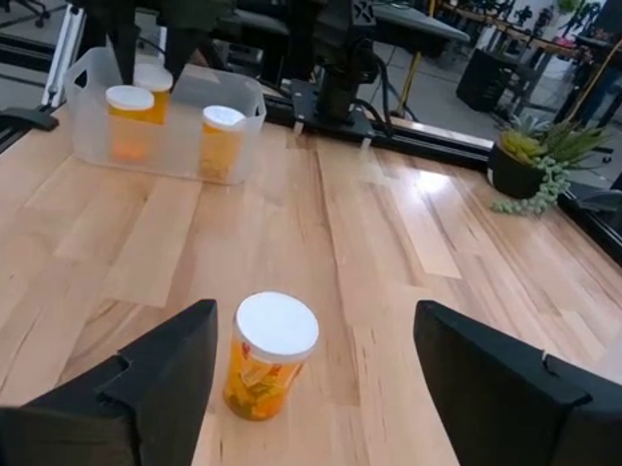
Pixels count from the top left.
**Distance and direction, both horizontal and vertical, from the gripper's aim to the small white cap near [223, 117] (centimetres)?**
Left by 7.0 cm, up by 2.1 cm

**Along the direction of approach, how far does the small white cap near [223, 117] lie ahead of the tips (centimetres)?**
35.8 cm

